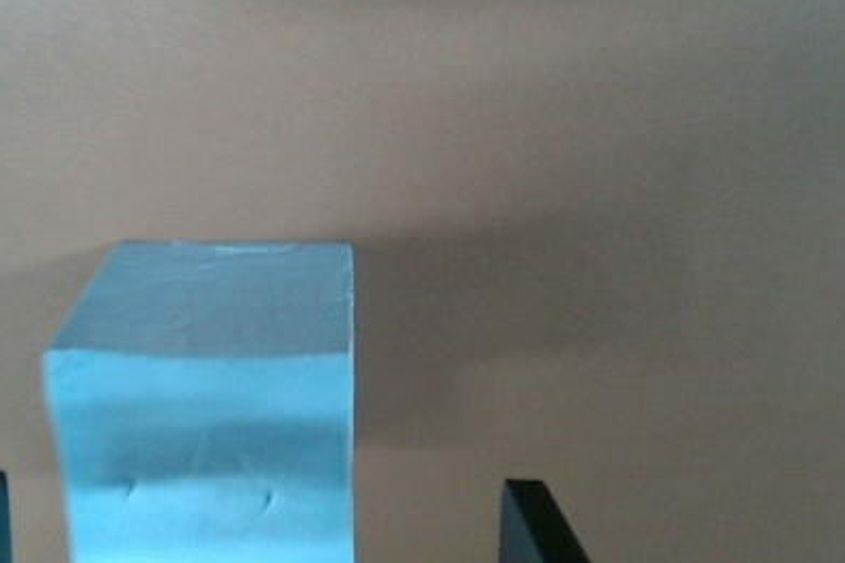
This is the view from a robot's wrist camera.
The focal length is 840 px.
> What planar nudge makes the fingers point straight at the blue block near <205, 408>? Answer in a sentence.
Depth aside, aligning with the blue block near <205, 408> needs a move of 0.009 m to the left and 0.026 m up.
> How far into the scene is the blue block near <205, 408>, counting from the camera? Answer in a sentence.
The z-distance from the camera to the blue block near <205, 408> is 0.157 m.
